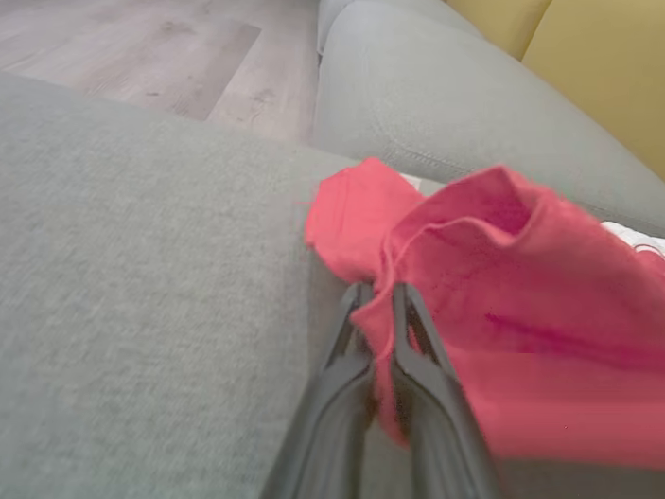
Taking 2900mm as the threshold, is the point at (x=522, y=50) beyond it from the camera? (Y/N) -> N.
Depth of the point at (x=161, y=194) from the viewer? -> 23.9cm.
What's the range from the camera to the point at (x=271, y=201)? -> 26.3cm.
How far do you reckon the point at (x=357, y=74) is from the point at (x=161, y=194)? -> 60.2cm.
